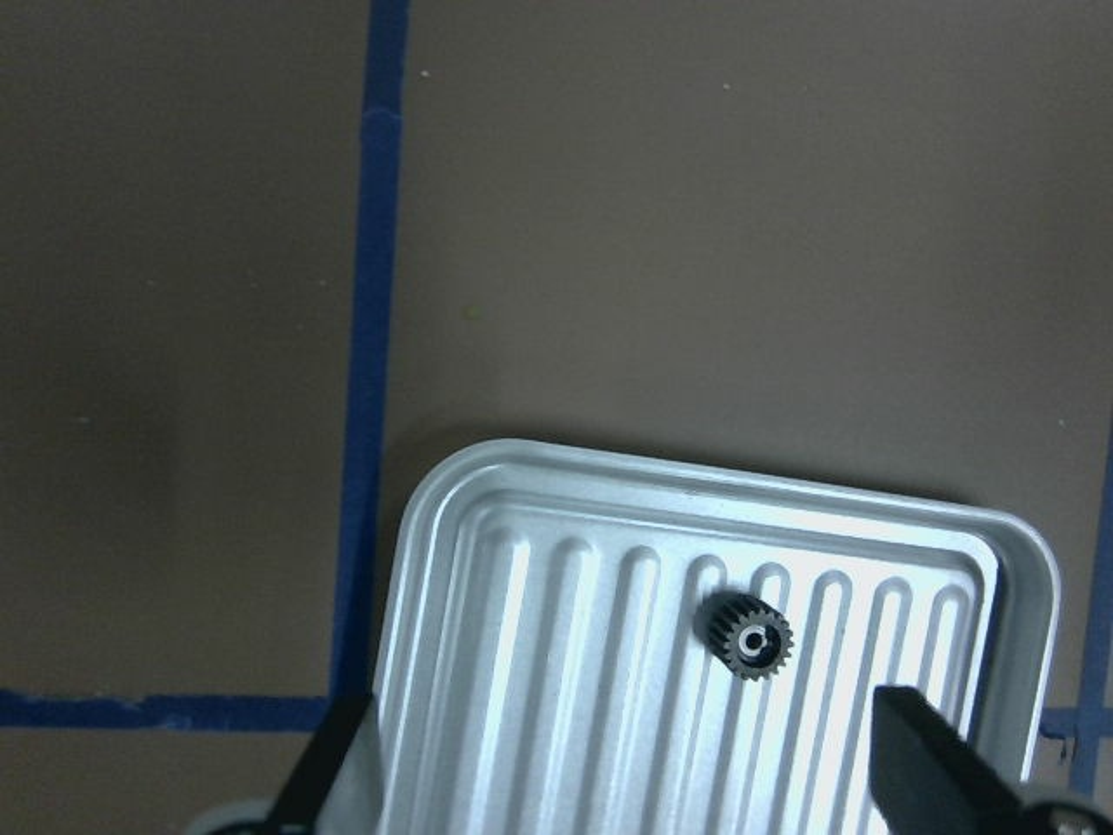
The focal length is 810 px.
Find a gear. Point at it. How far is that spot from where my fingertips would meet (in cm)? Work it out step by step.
Where the fingertips would meet: at (619, 708), depth: about 16.0 cm
Gear: at (748, 630), depth: about 22.8 cm
Ahead = object depth - fingertip depth = 22.8 - 16.0 = 6.8 cm
Right of the fingertips: about 4.1 cm
Down from the fingertips: about 0.2 cm
Straight-line distance = sqrt(ahead^2 + right^2 + down^2) = sqrt(6.8^2 + 4.1^2 + 0.2^2) = 7.9 cm
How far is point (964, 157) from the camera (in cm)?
24.4
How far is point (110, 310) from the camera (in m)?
0.20
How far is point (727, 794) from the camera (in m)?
0.24
